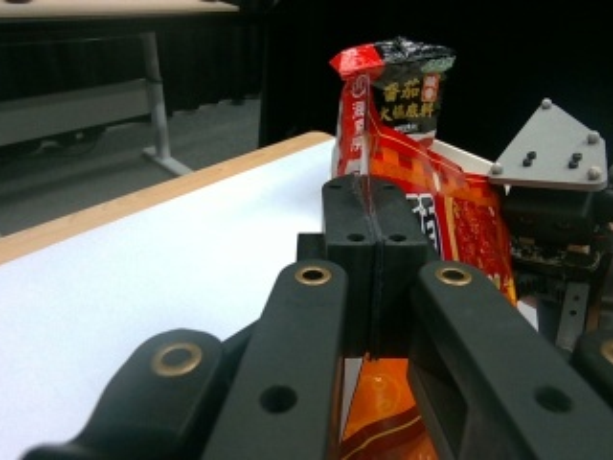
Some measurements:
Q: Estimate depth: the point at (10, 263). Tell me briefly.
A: In camera coordinates, the point at (10, 263) has a depth of 424 millimetres.
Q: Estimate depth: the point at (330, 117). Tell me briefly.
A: In camera coordinates, the point at (330, 117) has a depth of 1572 millimetres.
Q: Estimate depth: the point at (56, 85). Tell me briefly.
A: In camera coordinates, the point at (56, 85) has a depth of 1894 millimetres.
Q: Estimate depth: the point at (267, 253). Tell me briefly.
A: In camera coordinates, the point at (267, 253) has a depth of 462 millimetres.
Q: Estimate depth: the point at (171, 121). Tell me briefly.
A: In camera coordinates, the point at (171, 121) has a depth of 2428 millimetres.
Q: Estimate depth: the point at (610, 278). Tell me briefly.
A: In camera coordinates, the point at (610, 278) has a depth of 201 millimetres.
